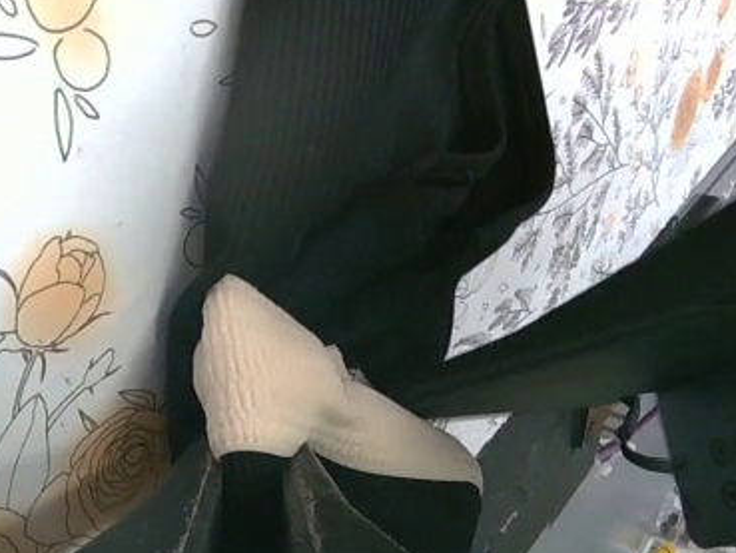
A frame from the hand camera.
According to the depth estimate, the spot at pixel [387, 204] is 16.5 cm from the camera.
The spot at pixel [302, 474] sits 11.8 cm from the camera.
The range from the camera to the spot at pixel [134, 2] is 11.8 cm.
